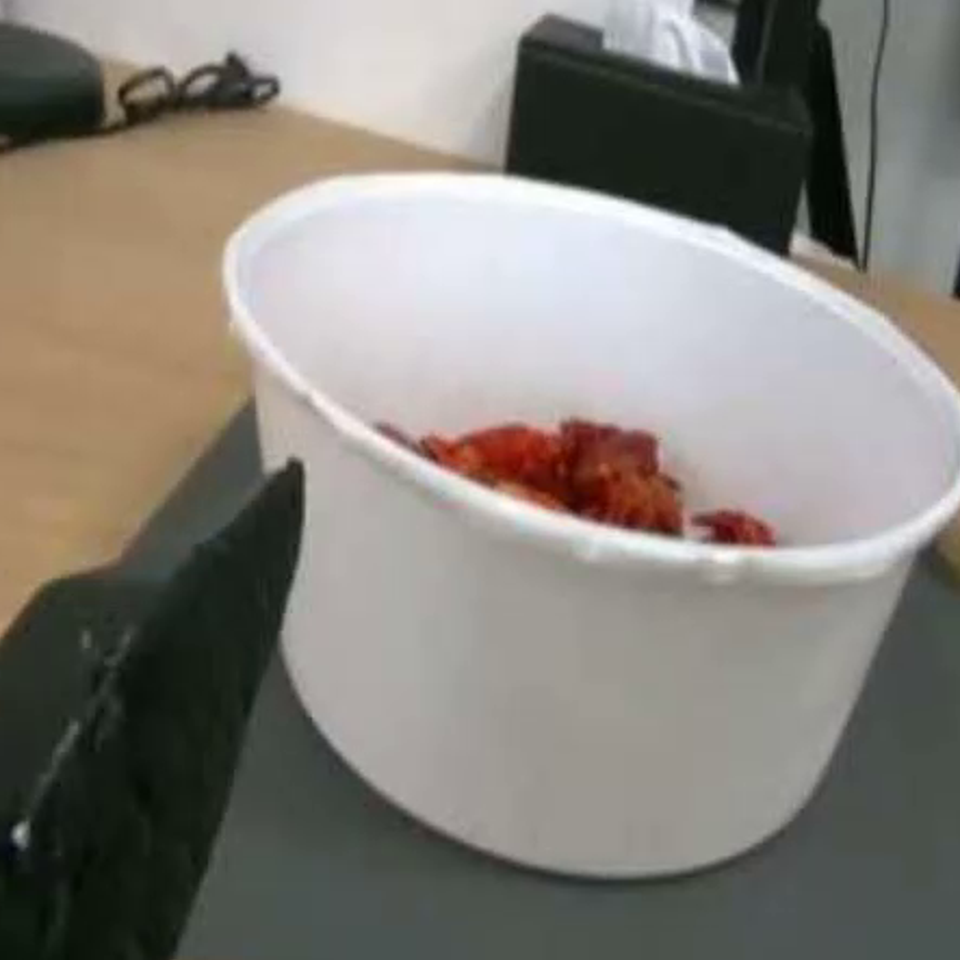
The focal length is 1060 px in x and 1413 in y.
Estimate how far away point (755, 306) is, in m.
0.41
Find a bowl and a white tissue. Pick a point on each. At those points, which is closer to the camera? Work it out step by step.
Bowl: at (584, 696), depth ≈ 25.5 cm
White tissue: at (649, 31), depth ≈ 71.6 cm
Compare the depths: 25.5 < 71.6
Closer: bowl
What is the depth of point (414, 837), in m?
0.29
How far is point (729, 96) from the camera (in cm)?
69.5
